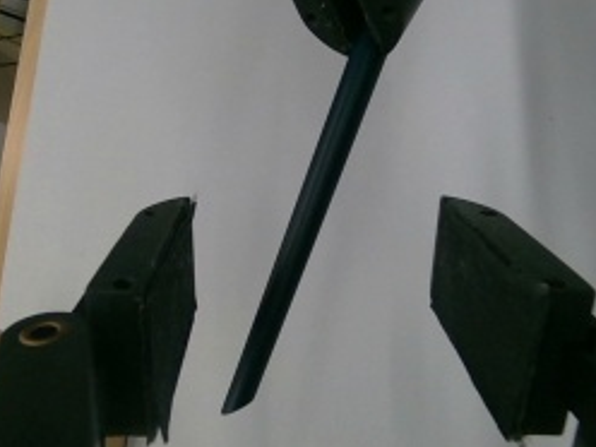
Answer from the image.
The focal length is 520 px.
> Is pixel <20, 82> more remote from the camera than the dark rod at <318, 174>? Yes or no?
yes
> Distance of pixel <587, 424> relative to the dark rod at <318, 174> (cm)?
about 6.3 cm
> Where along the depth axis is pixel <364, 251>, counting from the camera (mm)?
about 201 mm
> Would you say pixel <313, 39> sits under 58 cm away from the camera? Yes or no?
yes
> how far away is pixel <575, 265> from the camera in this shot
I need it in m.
about 0.157 m
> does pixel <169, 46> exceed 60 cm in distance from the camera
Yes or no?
no
